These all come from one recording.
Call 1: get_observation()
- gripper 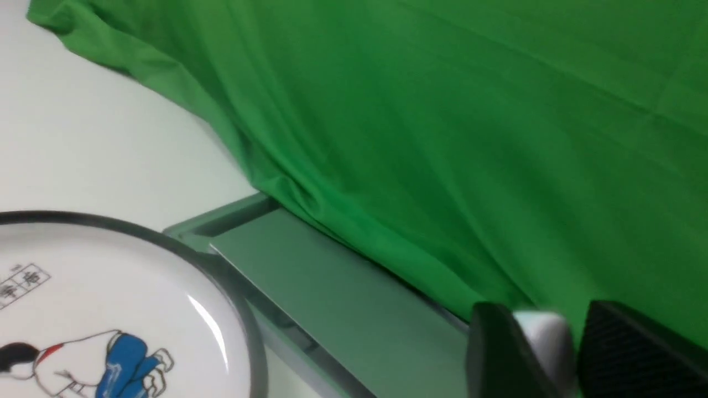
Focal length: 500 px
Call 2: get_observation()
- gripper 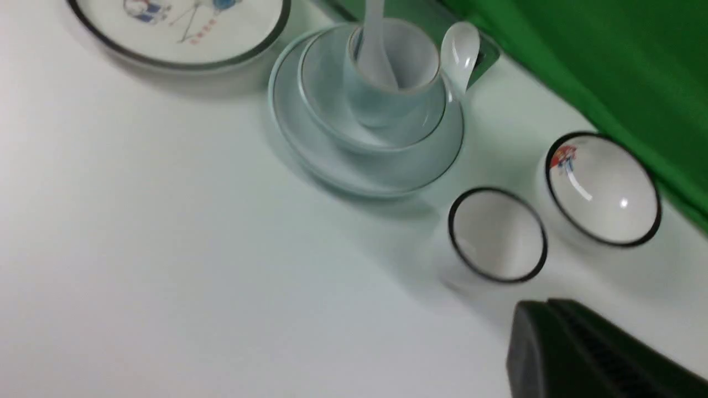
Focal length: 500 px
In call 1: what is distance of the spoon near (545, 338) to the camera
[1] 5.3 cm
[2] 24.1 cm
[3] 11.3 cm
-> [3] 11.3 cm
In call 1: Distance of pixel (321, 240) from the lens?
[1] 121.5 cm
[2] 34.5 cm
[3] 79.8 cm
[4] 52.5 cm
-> [2] 34.5 cm
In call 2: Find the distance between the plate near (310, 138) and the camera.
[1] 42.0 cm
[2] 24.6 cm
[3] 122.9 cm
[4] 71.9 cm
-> [1] 42.0 cm
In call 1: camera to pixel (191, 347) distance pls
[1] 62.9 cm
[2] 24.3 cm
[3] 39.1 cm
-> [2] 24.3 cm
